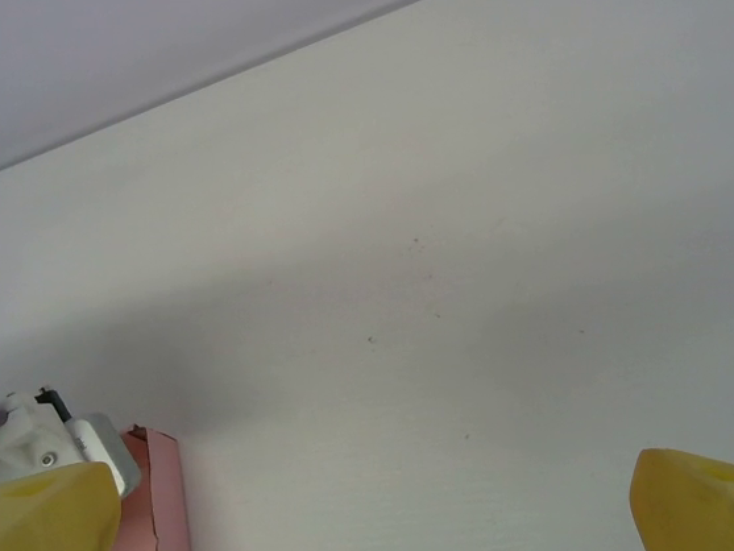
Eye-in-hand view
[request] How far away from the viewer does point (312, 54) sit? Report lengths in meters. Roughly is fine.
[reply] 0.49
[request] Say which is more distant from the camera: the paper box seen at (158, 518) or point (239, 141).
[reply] point (239, 141)
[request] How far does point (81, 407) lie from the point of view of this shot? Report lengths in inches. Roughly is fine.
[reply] 15
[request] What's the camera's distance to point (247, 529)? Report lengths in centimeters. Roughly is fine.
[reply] 28
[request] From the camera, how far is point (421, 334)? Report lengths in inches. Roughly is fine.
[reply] 12
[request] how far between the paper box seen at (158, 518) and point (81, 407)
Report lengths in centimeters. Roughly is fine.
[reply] 13
